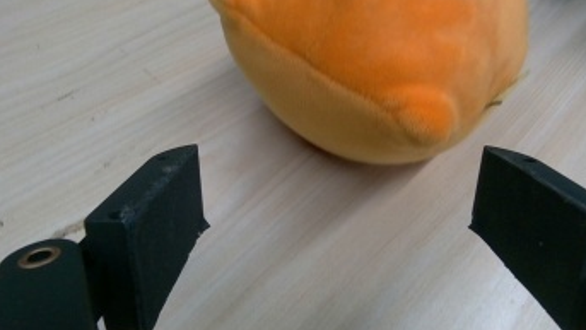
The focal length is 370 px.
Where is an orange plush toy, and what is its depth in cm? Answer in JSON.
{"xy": [375, 23], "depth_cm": 12.3}
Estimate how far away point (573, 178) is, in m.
0.196
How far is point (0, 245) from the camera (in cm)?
15.5
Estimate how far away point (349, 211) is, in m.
0.176
